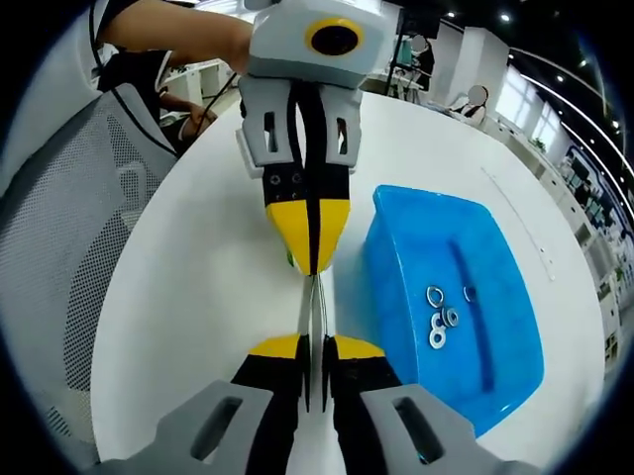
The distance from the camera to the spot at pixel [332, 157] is 12 centimeters.
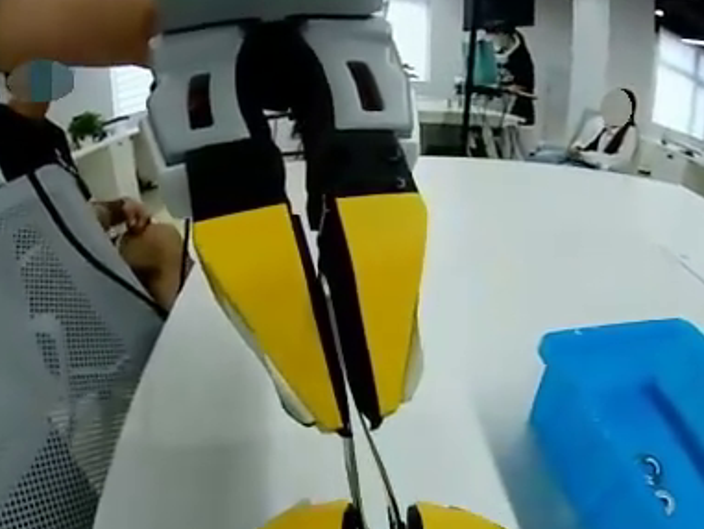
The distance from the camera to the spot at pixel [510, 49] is 229 centimeters.
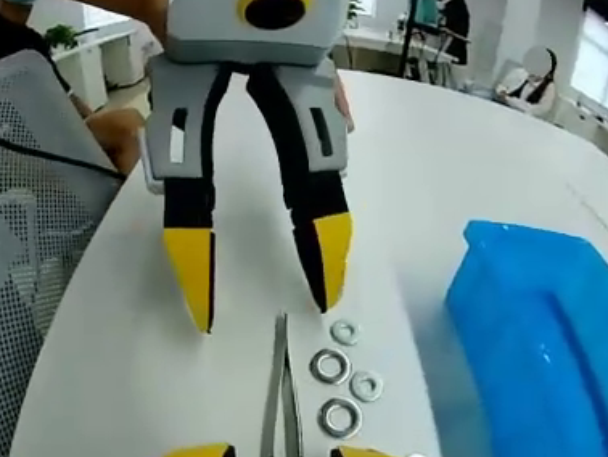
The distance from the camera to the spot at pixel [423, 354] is 16 centimeters.
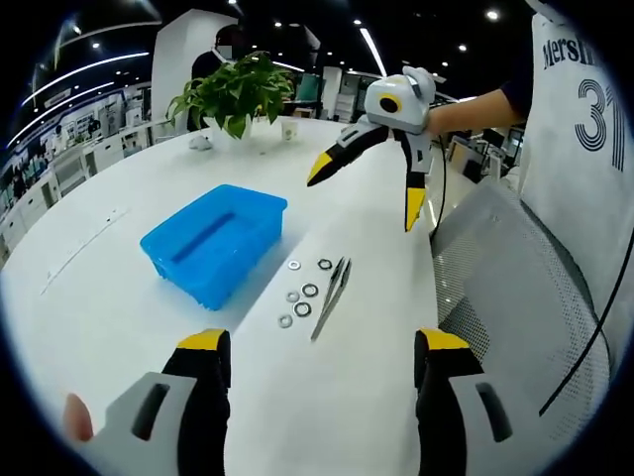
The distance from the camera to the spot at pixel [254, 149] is 65 centimeters.
